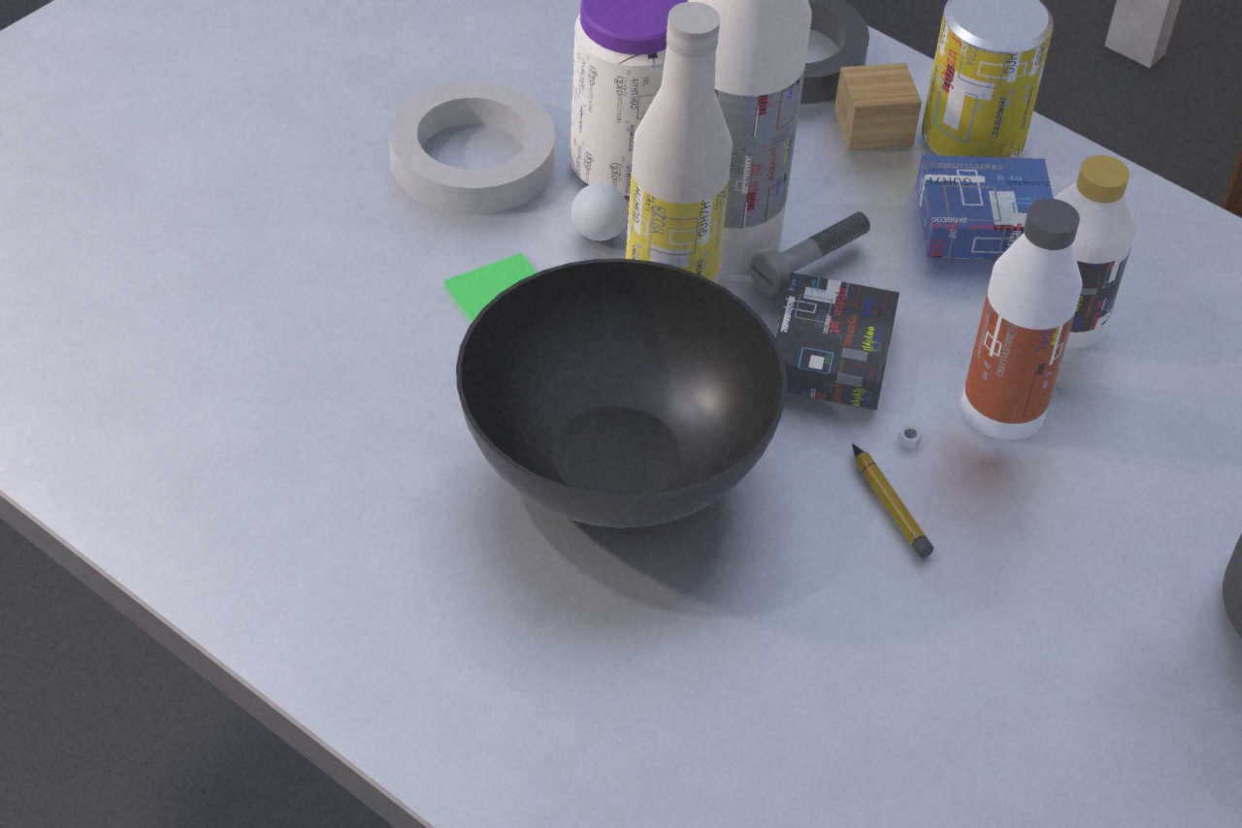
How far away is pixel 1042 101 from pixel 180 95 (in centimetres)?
155.6

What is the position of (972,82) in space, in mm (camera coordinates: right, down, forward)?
(238, -224, 1453)

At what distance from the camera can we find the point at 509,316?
51.43 inches

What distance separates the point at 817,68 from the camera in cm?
153.9

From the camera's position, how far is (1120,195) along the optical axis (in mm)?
1317

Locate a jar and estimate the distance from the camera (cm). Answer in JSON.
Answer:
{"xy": [614, 83], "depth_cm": 139.6}

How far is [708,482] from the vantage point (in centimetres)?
120.1

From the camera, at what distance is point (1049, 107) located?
9.179 ft

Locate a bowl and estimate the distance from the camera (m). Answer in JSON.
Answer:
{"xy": [620, 390], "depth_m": 1.339}

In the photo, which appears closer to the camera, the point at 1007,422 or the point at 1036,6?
the point at 1007,422

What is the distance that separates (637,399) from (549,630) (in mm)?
183

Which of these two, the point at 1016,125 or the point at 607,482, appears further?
the point at 1016,125

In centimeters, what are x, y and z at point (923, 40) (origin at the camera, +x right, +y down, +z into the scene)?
(40.5, -50.2, 288.1)

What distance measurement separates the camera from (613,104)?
4.620 feet

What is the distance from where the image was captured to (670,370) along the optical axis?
1.34 meters

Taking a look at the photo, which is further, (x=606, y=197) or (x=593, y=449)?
(x=606, y=197)

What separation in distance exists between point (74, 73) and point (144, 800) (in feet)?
2.59

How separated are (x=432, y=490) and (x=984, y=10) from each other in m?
0.51

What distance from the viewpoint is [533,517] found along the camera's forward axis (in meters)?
1.28
